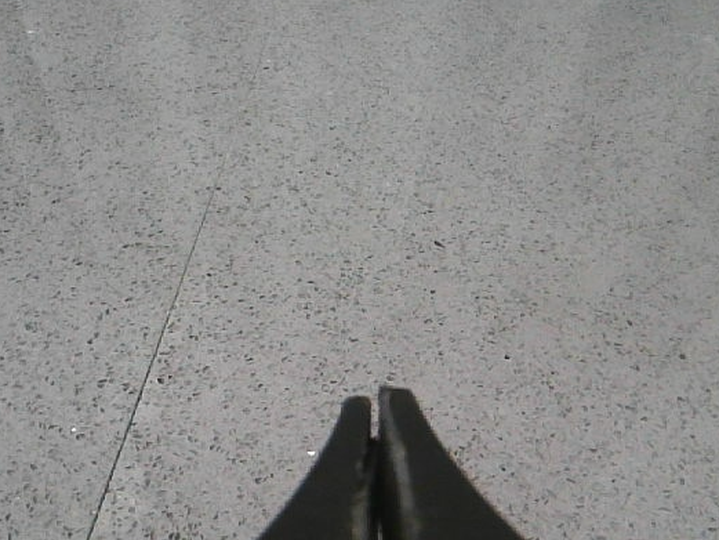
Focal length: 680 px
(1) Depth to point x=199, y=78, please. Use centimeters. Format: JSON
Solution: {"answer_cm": 43.9}
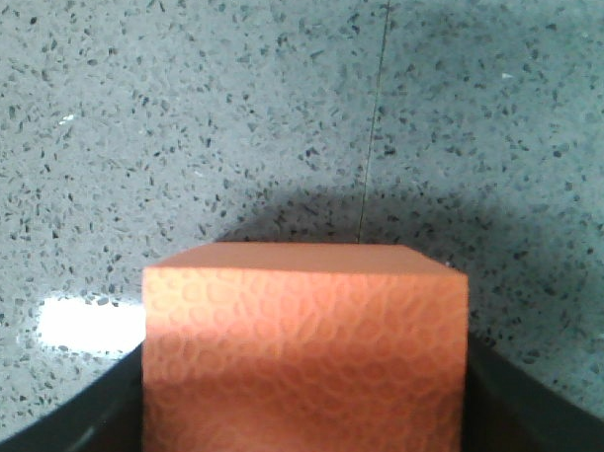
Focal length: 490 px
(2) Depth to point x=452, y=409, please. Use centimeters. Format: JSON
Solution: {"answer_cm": 9.0}
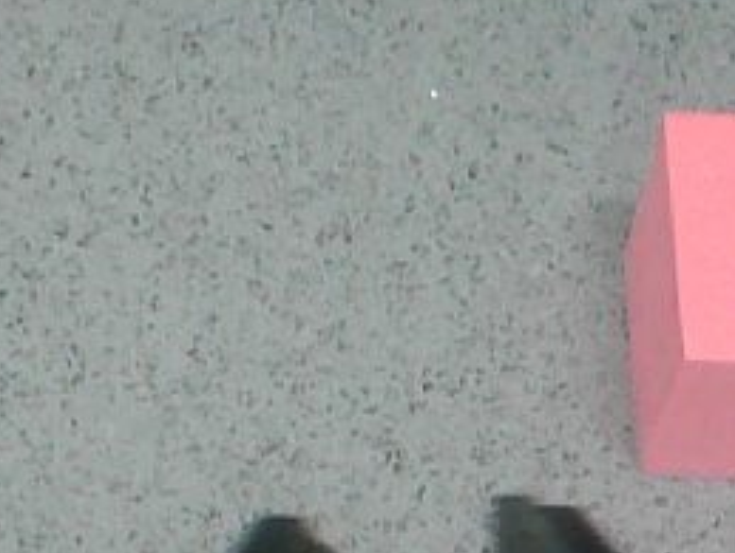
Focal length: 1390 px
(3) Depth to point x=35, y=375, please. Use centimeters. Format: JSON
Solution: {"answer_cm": 33.5}
